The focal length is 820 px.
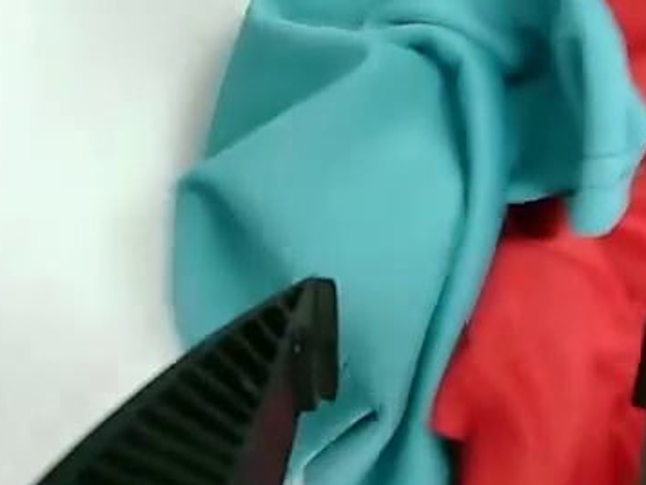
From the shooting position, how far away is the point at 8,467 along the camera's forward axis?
0.344 m

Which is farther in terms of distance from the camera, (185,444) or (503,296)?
(503,296)

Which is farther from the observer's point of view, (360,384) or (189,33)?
(189,33)

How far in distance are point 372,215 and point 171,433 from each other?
0.119 m

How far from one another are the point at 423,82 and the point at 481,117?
0.062 feet

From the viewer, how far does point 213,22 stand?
308 millimetres

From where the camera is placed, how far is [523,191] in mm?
210

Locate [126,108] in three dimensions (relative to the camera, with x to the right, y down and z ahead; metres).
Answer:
(-0.076, -0.052, 0.322)

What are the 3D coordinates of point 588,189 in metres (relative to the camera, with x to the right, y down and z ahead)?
(0.062, -0.012, 0.188)

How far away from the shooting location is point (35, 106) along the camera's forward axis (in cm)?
33.8

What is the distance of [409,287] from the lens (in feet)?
0.686

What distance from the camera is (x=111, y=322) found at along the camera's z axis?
0.325 m

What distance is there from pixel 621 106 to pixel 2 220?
25.7 cm

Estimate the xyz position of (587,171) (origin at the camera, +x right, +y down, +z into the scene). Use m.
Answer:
(0.061, -0.016, 0.186)

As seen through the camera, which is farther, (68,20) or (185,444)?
(68,20)

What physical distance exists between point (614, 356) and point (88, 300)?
199 millimetres

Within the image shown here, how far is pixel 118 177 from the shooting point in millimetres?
324

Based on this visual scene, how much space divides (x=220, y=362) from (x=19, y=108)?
0.264 metres

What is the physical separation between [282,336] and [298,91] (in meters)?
0.130

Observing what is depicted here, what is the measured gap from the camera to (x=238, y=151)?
0.740ft

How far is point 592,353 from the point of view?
0.757 feet

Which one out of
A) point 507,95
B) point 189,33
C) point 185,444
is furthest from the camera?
point 189,33

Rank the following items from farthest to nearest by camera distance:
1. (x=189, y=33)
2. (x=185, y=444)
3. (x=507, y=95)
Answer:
1. (x=189, y=33)
2. (x=507, y=95)
3. (x=185, y=444)
